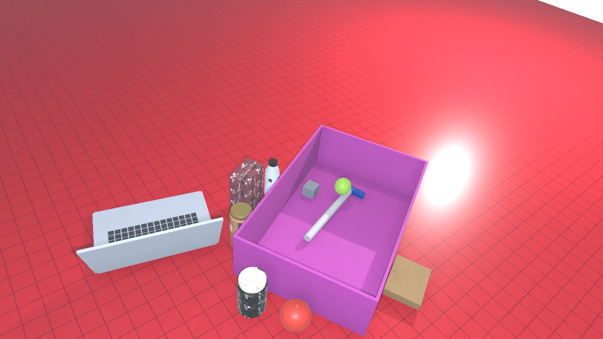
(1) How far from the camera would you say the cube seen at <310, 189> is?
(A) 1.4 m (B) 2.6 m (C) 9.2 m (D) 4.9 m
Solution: A
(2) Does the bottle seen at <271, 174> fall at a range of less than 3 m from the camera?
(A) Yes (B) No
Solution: A
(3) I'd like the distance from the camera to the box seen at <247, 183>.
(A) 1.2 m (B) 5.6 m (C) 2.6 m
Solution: A
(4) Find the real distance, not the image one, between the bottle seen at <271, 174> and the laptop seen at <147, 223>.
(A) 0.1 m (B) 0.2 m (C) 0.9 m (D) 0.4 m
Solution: D
